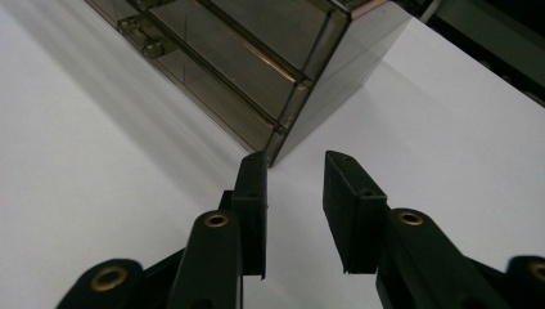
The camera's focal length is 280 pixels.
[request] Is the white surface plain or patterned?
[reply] Plain
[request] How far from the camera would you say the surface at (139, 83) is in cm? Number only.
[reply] 18
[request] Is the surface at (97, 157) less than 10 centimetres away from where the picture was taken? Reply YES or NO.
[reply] NO
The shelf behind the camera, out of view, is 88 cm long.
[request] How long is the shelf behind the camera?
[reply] 88 cm
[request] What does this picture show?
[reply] A black two-fingered gripper reaches toward the corner of a smoky, see-through box on a white surface.
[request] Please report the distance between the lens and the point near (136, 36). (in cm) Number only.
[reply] 18
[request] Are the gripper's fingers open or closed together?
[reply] The gripper's fingers are open, with a gap between them.
